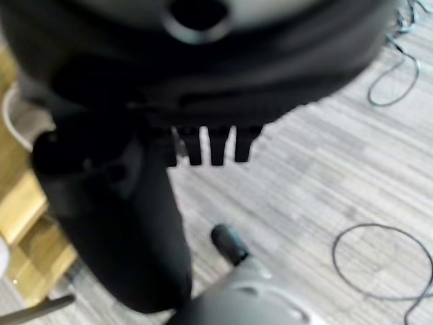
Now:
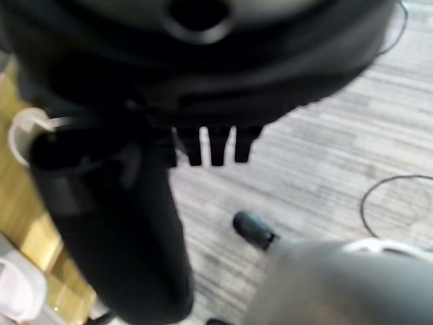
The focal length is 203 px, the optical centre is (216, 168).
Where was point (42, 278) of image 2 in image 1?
[6, 251]
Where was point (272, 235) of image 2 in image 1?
[245, 253]
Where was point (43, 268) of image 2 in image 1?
[9, 241]
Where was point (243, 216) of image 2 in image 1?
[222, 229]
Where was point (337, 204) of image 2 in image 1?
[313, 237]
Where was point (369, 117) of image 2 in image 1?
[360, 161]
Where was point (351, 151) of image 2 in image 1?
[337, 189]
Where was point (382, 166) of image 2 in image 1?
[363, 211]
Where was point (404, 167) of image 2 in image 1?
[382, 216]
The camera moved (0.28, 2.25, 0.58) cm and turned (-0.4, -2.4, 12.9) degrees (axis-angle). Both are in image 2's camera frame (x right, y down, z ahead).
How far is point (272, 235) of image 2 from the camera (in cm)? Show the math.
In image 1: (245, 253)
Lens distortion: small
Without the rotation = (245, 253) rotated by (0.4, 2.4, -12.9) degrees = (272, 242)
Disparity in y = 242 - 235 = 7 px, too small to triangulate
Estimated depth ≈ 51.4 cm
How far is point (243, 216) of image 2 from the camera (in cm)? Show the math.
In image 1: (222, 229)
Lens distortion: small
Without the rotation = (222, 229) rotated by (0.4, 2.4, -12.9) degrees = (244, 224)
Disparity in y = 224 - 216 = 8 px, too small to triangulate
Estimated depth ≈ 55.2 cm
